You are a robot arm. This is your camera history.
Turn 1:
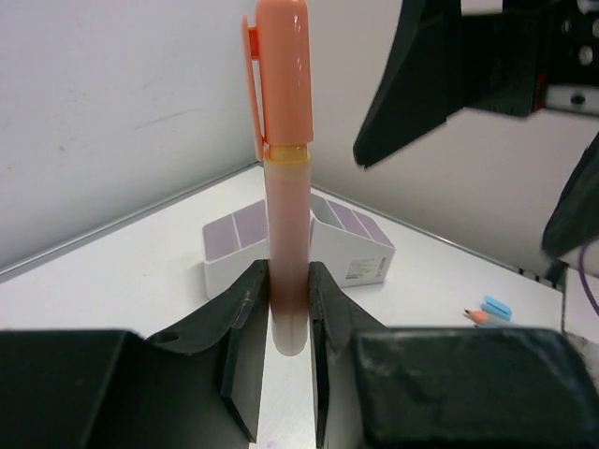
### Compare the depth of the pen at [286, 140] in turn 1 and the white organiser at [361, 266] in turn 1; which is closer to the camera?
the pen

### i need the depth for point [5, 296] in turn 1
48.6 centimeters

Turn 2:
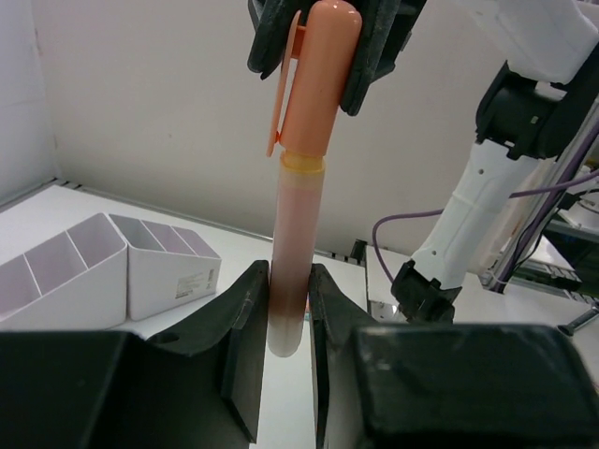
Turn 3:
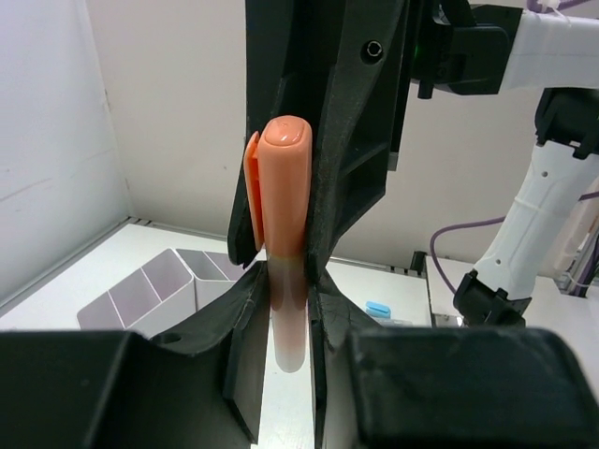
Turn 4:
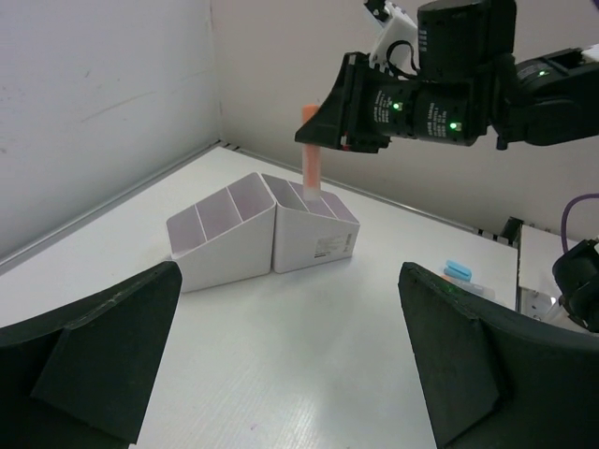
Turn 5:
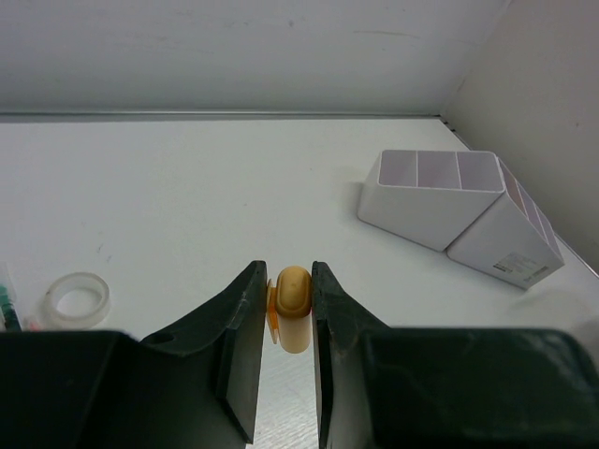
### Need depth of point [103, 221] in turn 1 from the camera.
67.9 centimeters

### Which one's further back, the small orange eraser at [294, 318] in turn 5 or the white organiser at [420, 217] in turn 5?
the white organiser

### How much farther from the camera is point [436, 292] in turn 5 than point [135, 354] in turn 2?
44.8 centimeters

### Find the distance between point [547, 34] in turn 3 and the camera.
27.2 centimeters

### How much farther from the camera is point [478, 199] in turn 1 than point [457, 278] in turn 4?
14.1 centimeters

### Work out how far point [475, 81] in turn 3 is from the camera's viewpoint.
24.6 centimeters

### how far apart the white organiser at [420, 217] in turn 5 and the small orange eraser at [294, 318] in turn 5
40.6 centimeters

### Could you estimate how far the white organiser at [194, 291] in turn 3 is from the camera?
50.2 centimeters

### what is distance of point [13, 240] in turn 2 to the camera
60.3 centimeters

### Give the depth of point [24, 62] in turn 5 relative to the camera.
46.9 centimeters

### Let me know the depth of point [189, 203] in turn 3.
91.3 centimeters

